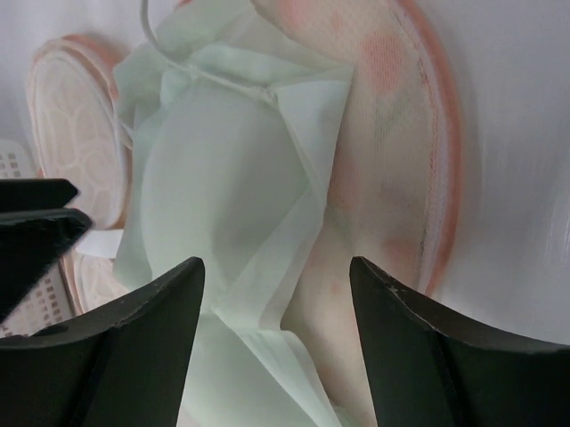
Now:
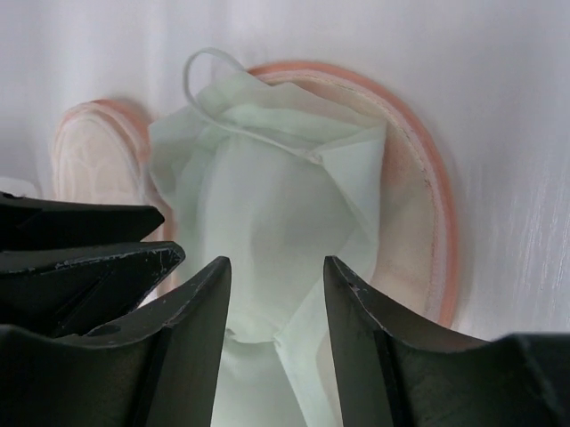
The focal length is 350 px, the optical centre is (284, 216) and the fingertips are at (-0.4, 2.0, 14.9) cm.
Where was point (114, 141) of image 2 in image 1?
[87, 83]
